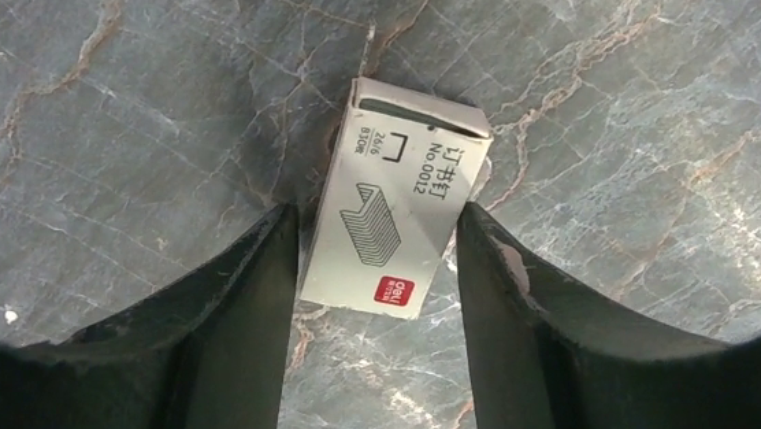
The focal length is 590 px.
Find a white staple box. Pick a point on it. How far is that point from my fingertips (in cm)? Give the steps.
Where the fingertips would meet: pixel (375, 215), depth ~ 14.9 cm
White staple box: pixel (396, 202), depth ~ 13.1 cm
Forward = object depth - fingertip depth = 13.1 - 14.9 = -1.8 cm
Right of the fingertips ~ 0.5 cm
Down from the fingertips ~ -0.5 cm
Distance = sqrt(forward**2 + right**2 + down**2) = sqrt((-1.8)**2 + 0.5**2 + (-0.5)**2) = 1.9 cm
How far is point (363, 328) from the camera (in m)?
0.172
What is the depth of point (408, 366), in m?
0.181
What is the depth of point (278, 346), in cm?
11.4
